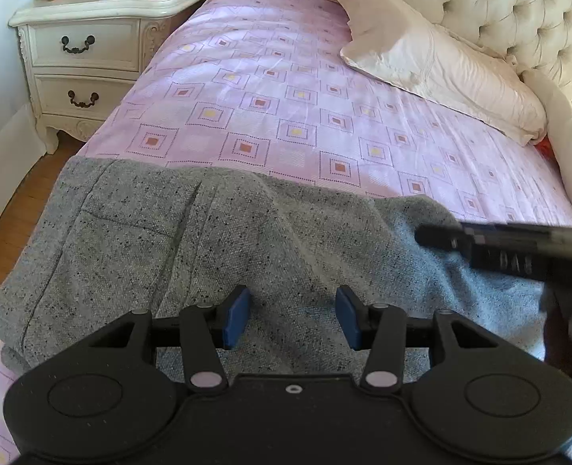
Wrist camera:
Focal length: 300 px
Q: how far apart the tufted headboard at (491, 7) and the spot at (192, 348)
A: 1089mm
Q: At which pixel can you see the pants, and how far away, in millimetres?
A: (221, 250), 144mm
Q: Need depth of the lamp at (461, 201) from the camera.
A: not in frame
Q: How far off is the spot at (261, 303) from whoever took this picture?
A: 135mm
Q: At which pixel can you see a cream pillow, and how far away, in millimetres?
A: (432, 63), 439mm
